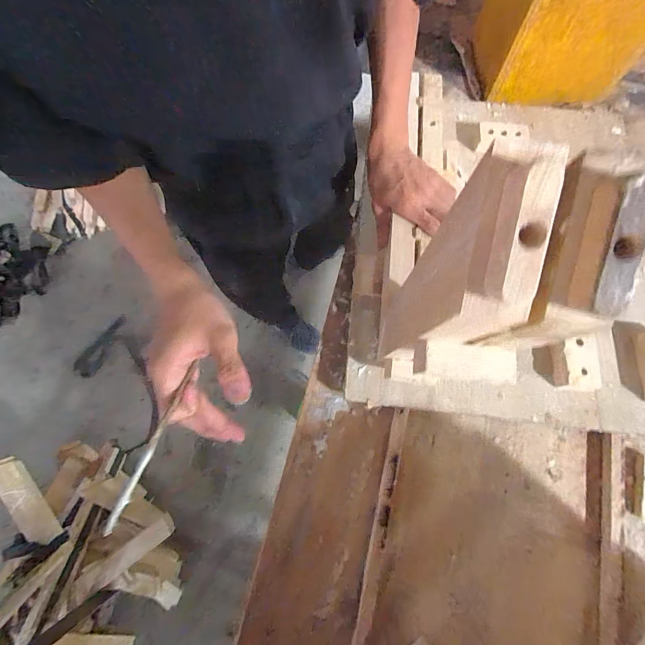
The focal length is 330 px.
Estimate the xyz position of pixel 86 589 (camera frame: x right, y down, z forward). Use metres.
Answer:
(-0.603, 0.682, 0.885)

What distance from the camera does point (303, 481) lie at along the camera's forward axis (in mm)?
412

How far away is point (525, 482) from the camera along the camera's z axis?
0.41 metres

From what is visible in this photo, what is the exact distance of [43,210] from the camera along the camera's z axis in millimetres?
1272

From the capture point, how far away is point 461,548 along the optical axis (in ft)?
1.29

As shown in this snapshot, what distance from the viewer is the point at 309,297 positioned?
1.30m

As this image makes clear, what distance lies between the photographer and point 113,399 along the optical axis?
119.6 centimetres

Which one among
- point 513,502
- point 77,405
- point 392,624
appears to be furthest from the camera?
point 77,405

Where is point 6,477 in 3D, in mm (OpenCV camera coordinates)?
(-819, 400, 888)

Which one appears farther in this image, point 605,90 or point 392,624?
point 605,90

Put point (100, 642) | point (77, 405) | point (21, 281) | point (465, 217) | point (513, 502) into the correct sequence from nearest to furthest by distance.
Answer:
point (465, 217)
point (513, 502)
point (100, 642)
point (77, 405)
point (21, 281)

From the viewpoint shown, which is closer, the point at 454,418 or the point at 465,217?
the point at 465,217

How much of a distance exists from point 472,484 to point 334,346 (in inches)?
9.43

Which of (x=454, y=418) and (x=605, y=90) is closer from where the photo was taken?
(x=454, y=418)

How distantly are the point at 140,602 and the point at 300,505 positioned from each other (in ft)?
3.40

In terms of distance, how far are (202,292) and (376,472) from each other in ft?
0.98

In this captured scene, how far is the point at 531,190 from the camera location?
0.380 feet

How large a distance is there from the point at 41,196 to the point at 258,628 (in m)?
1.54

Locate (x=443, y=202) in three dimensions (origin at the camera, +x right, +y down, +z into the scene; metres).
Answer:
(0.150, -0.148, 0.404)

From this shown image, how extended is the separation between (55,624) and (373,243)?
1.11 m

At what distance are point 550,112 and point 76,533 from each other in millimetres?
1432

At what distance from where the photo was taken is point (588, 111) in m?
0.56

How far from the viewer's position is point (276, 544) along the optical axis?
1.292ft
